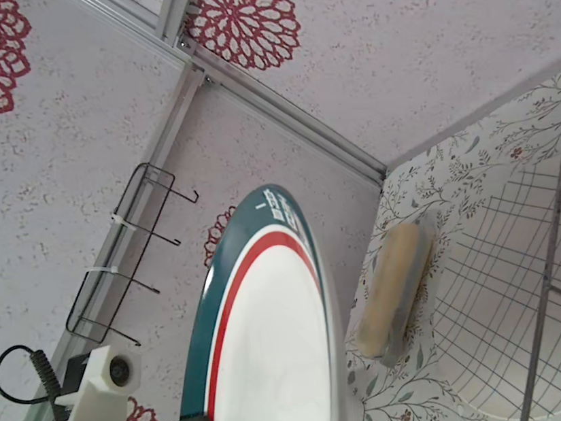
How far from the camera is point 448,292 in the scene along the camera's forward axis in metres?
0.517

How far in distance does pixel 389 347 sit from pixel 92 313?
39.9 centimetres

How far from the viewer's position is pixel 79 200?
68.9 cm

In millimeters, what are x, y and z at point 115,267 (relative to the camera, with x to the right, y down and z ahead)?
(-224, 79, 659)

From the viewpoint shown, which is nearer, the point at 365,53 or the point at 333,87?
the point at 365,53

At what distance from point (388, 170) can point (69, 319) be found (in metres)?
0.578

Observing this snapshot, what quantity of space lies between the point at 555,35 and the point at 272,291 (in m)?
0.511

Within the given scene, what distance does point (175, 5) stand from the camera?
27.56 inches

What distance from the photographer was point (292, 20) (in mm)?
676

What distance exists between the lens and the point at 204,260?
73.7cm

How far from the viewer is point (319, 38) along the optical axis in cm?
68.6

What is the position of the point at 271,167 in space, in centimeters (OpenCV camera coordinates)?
(-1.0, -6.6, 82.5)

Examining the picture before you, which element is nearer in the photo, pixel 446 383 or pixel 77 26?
pixel 446 383

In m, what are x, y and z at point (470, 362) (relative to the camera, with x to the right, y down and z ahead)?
(0.198, 0.148, 0.439)

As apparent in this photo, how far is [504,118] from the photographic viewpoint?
577mm

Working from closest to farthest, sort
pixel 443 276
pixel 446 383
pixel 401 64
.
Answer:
pixel 446 383, pixel 443 276, pixel 401 64

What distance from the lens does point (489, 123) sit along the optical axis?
60.2 cm

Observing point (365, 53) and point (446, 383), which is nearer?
point (446, 383)

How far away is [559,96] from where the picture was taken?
1.650 feet

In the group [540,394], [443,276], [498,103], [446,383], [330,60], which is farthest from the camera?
[330,60]

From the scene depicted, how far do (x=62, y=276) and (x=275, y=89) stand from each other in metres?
0.430

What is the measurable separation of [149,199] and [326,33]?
13.34 inches

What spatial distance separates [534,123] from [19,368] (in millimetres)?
701
